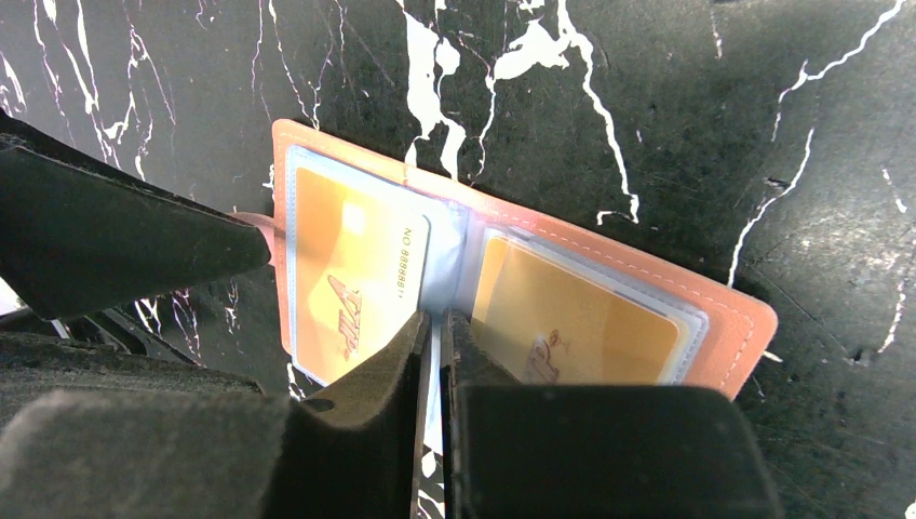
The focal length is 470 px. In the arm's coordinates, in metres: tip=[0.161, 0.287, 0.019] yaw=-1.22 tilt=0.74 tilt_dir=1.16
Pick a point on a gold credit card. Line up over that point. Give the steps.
Gold credit card: at (361, 235)
Going straight down, the gripper lands at: (446, 311)
Offset right in the picture: about -0.025 m
Offset up in the picture: about 0.024 m
Picture right, in the arm's axes = (cos(yaw), sin(yaw)) = (cos(-1.22), sin(-1.22)) = (0.344, -0.939)
Picture up, in the arm's axes = (-sin(yaw), cos(yaw)) = (0.939, 0.344)
Move = offset right * picture right + offset up * picture up = -0.025 * (0.344, -0.939) + 0.024 * (0.939, 0.344) = (0.014, 0.032) m
Target = tip + move = (0.161, 0.287) + (0.014, 0.032) = (0.175, 0.319) m
Distance to move = sqrt(0.014^2 + 0.032^2) = 0.035 m
Lined up before moving (within 0.02 m)? 0.035 >= 0.02, so no
